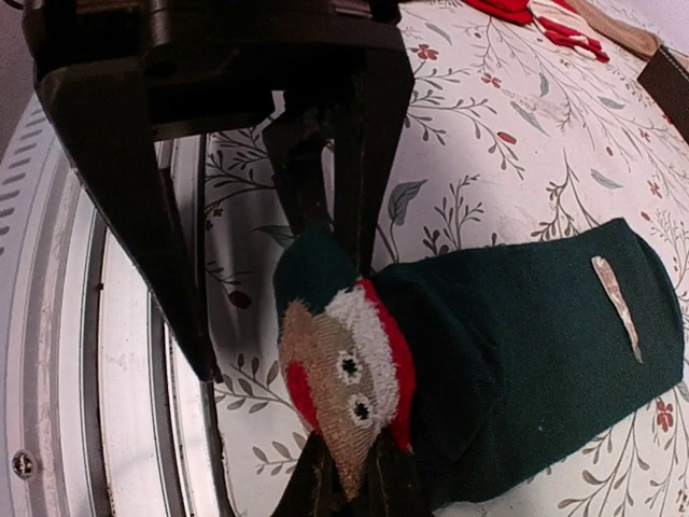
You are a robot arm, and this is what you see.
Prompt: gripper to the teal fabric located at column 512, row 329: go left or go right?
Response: right

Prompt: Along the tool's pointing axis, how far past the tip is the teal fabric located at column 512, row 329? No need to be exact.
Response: roughly 4 cm

